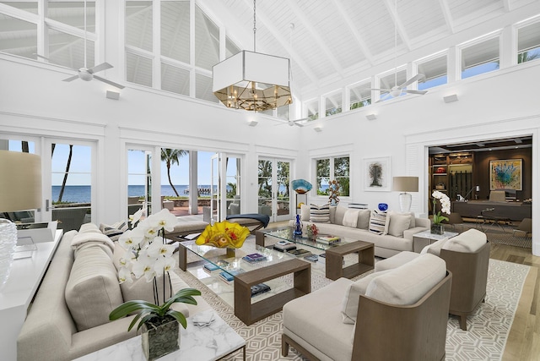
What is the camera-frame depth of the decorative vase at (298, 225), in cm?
429.7
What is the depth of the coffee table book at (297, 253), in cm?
376.8
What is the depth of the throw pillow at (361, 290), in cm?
150.3
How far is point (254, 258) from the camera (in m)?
2.943
